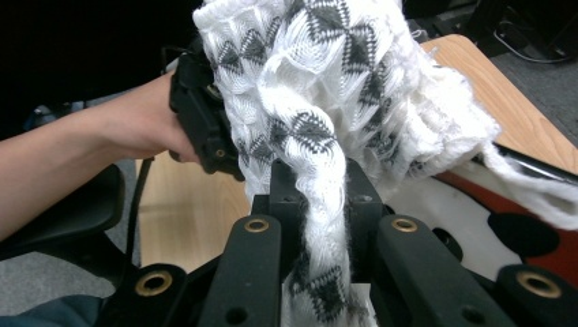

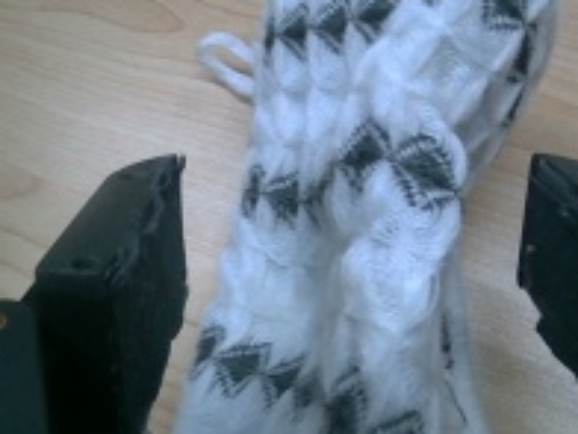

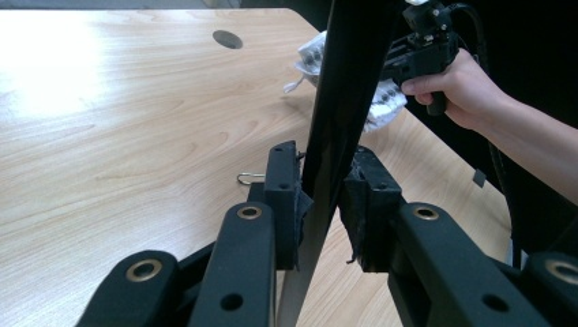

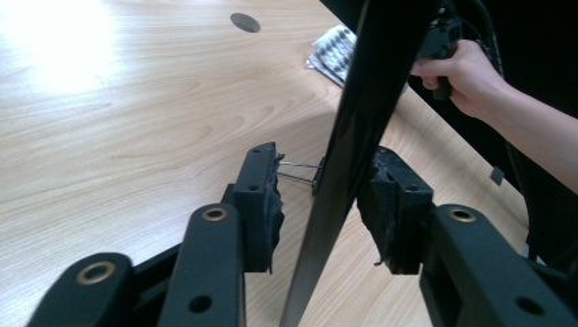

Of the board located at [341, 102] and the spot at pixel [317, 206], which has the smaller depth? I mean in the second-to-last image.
board located at [341, 102]
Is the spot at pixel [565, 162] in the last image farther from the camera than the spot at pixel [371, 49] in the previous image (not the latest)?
yes
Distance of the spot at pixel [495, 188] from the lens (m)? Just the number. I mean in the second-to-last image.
0.520
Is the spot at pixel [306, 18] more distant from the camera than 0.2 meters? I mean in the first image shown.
no
